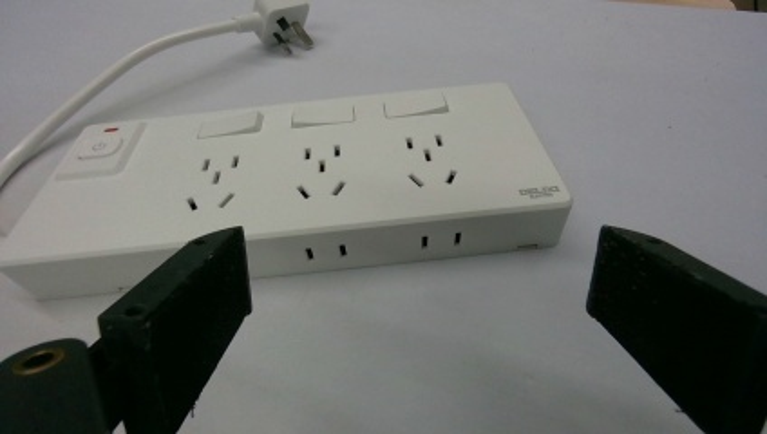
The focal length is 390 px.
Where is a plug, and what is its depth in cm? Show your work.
Location: (272, 35)
Endpoints: (255, 28), (302, 25)
Apparent size = √((302 − 255)² + (28 − 25)²) = 47 px
Real size ≈ 3.3 cm
Distance = focal length × real size ÷ apparent size = 390 × 3.3 ÷ 47 = 27.4 cm
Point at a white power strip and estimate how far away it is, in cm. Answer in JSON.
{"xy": [377, 179], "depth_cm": 15.5}
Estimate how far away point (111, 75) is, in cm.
23.1
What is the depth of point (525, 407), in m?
0.12
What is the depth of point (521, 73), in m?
0.24
